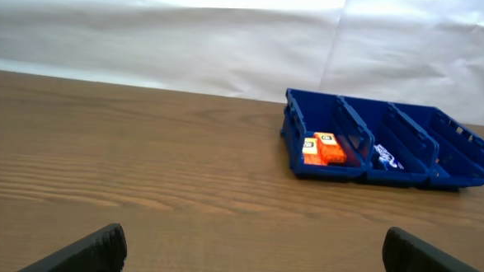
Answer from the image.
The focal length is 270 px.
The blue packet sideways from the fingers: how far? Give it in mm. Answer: Estimate: 191 millimeters to the right.
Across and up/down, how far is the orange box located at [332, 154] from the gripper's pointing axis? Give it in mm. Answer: Move 105 millimeters to the right and 116 millimeters down.
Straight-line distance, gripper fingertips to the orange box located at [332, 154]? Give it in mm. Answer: approx 323 millimeters
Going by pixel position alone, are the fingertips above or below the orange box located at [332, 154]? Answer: The fingertips appear below the orange box located at [332, 154] in the photo.
